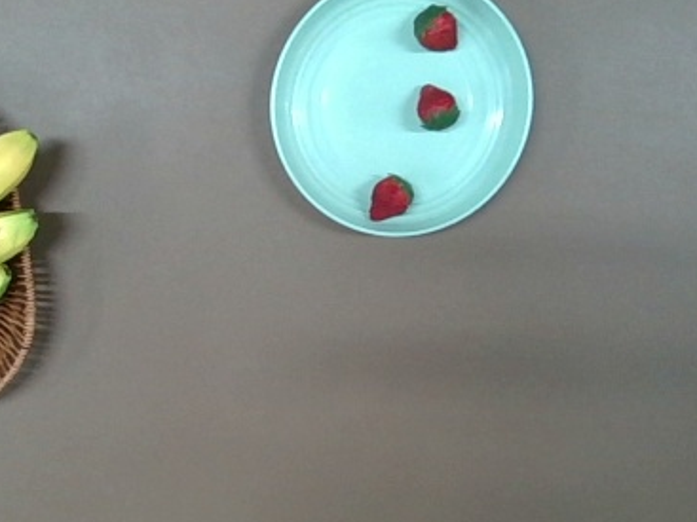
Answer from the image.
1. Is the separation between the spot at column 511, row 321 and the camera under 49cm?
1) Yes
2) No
2
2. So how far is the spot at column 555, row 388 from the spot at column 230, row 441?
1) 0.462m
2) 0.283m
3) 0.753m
2
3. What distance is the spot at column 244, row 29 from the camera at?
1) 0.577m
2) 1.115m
1
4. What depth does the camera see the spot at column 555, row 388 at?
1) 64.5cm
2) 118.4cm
1
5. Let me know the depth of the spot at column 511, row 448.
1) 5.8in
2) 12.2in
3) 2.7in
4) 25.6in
4
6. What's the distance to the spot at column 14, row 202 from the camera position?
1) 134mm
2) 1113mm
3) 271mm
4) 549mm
4
